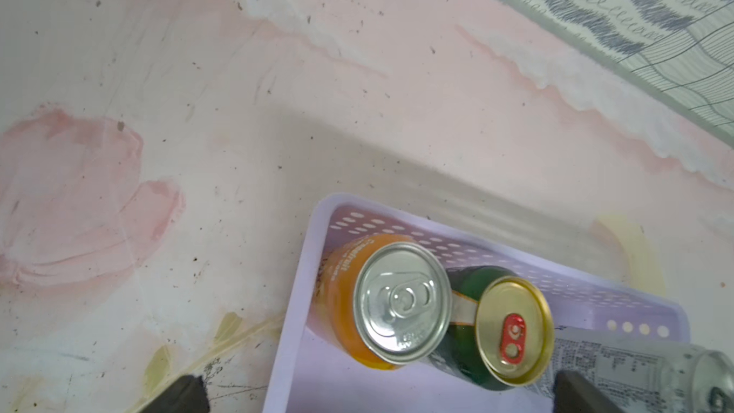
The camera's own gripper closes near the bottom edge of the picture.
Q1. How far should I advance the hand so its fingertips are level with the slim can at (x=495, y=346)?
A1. 79 millimeters.

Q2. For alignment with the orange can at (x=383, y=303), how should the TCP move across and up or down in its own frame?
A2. 2 millimeters right, 39 millimeters down.

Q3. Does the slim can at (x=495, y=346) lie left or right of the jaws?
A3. Right.

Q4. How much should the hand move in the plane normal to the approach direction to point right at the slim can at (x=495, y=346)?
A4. 64 millimeters right, 74 millimeters down.

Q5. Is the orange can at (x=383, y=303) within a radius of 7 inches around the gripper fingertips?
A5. Yes.

